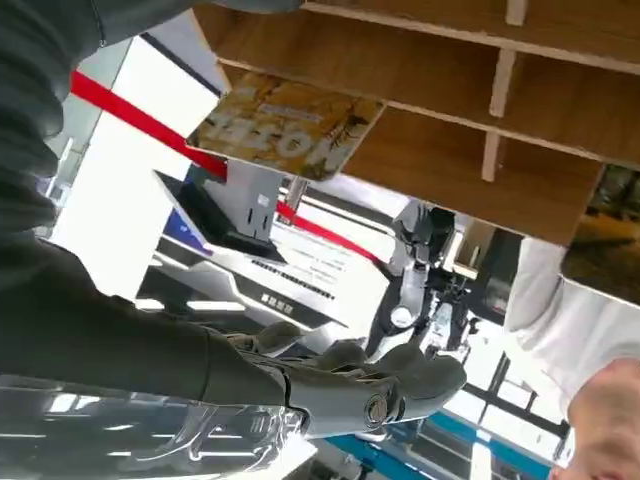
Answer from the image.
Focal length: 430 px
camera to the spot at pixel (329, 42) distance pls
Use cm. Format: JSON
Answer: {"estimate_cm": 13.7}
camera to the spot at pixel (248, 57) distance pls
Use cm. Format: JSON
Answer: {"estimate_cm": 14.7}
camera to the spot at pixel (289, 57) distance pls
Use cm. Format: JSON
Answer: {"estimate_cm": 14.1}
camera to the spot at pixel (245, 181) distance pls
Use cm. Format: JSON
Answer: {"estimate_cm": 134.0}
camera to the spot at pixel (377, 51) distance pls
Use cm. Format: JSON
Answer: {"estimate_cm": 13.0}
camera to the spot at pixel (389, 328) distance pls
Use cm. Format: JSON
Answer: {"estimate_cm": 184.2}
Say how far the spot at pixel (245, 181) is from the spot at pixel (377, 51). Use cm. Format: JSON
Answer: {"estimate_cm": 123.9}
